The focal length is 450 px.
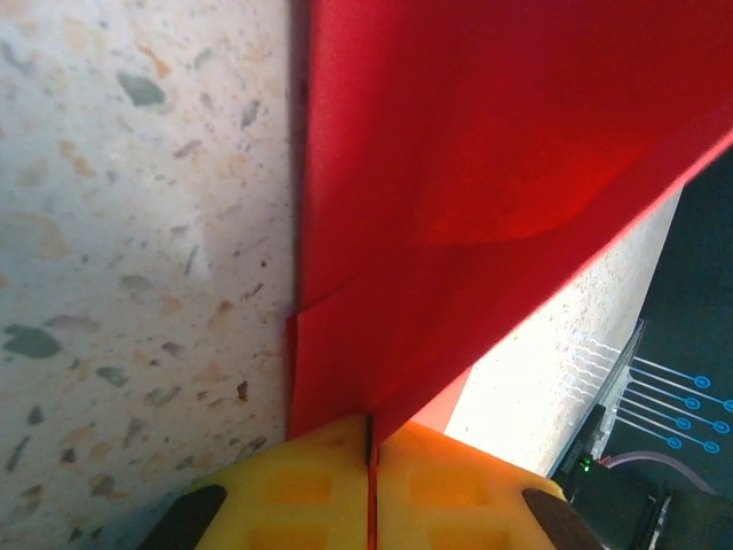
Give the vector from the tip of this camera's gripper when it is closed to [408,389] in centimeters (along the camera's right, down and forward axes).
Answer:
(0.7, -1.2, -0.8)

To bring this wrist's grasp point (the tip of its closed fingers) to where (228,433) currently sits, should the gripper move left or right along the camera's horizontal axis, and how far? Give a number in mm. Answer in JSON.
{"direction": "left", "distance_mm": 22}

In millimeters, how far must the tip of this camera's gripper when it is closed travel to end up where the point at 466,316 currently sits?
33

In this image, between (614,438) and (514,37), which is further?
(614,438)

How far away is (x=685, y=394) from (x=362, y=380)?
0.719m

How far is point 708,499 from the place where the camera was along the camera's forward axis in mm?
346

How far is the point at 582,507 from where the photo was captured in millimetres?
386

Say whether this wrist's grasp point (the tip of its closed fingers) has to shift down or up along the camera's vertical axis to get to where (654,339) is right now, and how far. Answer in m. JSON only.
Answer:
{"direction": "down", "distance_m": 0.058}

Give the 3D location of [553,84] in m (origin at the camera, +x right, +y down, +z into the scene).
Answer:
(0.031, -0.031, 0.073)

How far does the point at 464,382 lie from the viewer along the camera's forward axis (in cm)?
13.9

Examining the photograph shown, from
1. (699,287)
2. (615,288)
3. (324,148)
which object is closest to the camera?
(324,148)

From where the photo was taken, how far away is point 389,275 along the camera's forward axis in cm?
7.8

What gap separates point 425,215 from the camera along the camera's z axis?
0.078 metres

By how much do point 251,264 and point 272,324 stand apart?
11mm

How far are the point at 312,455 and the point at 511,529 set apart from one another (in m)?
0.032

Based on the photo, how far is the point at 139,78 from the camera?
0.043 m

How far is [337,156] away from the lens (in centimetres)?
6.3

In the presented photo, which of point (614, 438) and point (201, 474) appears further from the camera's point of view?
point (614, 438)

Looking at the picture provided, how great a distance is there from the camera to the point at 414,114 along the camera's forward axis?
0.068 m

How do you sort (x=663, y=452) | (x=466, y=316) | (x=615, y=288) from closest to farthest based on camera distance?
(x=466, y=316)
(x=615, y=288)
(x=663, y=452)

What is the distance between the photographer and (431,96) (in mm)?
68

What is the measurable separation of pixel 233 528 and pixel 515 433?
0.631ft

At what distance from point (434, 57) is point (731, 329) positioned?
2.257ft

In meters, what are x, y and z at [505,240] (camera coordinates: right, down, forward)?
(0.025, -0.006, 0.081)

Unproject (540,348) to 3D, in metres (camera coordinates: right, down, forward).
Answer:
(0.078, 0.034, 0.201)

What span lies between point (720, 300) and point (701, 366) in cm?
9.7
